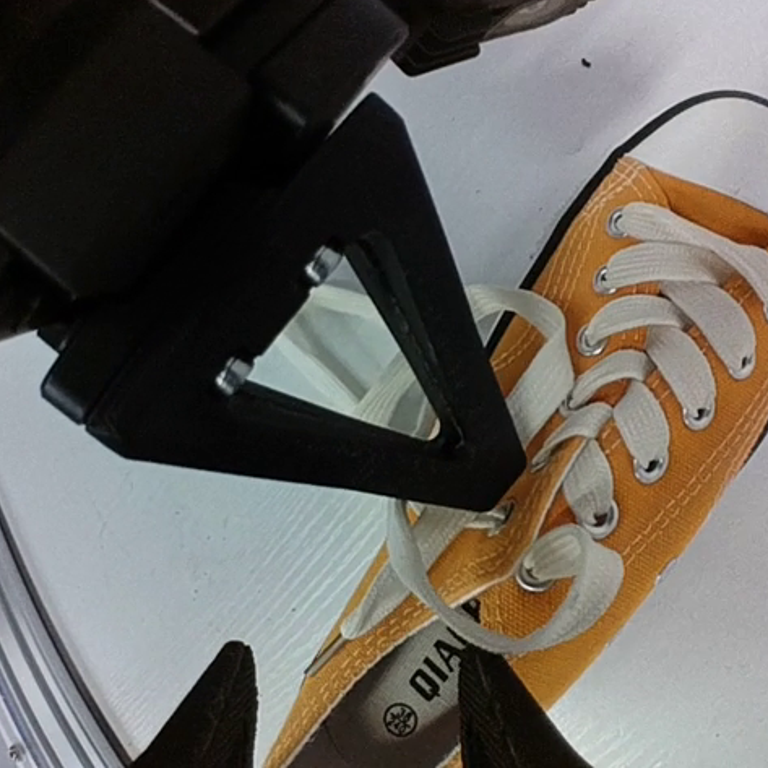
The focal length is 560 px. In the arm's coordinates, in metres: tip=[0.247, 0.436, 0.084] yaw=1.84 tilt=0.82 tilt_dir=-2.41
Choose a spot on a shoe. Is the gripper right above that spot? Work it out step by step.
Shoe: at (650, 345)
Spot straight below the gripper: (425, 629)
Offset right in the image ≈ 0.056 m
Offset up in the image ≈ 0.062 m
Image right, in the arm's axes = (cos(yaw), sin(yaw)) = (cos(1.84), sin(1.84)) = (-0.266, 0.964)
Image up, in the arm's axes = (-sin(yaw), cos(yaw)) = (-0.964, -0.266)
Move = offset right × image right + offset up × image up = 0.056 × (-0.266, 0.964) + 0.062 × (-0.964, -0.266) = (-0.075, 0.037) m
Target = tip + move = (0.247, 0.436) + (-0.075, 0.037) = (0.172, 0.473) m
Distance to move = √((-0.075)² + 0.037²) = 0.084 m
Lined up (within 0.02 m)? 0.084 ≥ 0.02, so no
